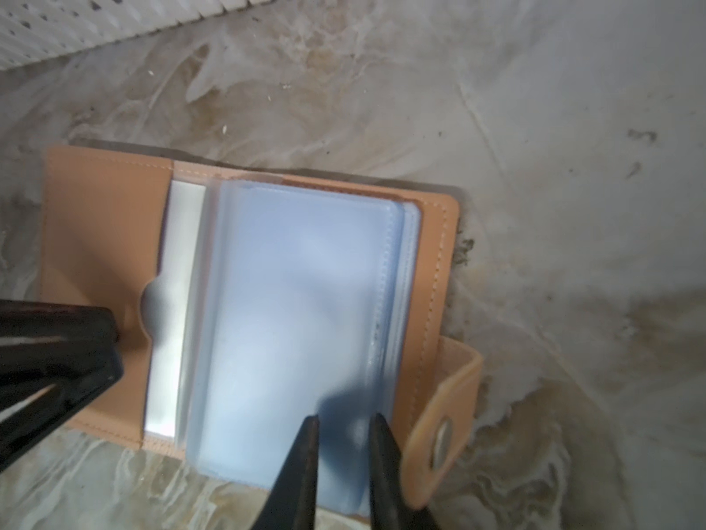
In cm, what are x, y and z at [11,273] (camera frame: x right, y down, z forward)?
(-15.4, 0.4, 12.9)

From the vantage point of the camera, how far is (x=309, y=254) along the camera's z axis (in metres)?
0.096

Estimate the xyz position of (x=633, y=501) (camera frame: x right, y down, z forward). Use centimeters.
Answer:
(8.1, 6.4, 8.9)

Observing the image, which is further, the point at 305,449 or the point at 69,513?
the point at 69,513

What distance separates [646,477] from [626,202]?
0.074 metres

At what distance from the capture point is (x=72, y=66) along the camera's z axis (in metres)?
0.122

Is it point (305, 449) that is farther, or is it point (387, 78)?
point (387, 78)

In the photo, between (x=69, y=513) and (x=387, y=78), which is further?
(x=69, y=513)

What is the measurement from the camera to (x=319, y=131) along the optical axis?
104 mm

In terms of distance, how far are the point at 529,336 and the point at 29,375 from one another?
142 millimetres

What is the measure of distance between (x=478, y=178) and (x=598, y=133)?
3.5 cm

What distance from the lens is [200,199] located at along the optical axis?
108 mm

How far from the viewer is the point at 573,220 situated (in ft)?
0.299

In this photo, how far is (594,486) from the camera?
91 millimetres

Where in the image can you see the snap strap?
[444, 440]

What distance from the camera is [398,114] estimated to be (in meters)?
0.100

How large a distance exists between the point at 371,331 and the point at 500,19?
0.100 m

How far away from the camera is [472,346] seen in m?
0.096
